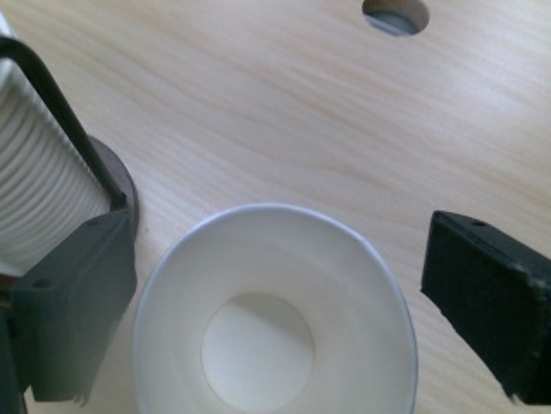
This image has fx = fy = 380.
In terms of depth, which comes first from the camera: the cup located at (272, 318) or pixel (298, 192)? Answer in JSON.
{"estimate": "cup located at (272, 318)"}

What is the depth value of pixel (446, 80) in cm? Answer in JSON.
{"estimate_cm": 25.8}

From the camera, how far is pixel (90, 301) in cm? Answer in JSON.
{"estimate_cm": 6.9}

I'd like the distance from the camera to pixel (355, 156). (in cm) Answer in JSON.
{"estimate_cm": 22.8}

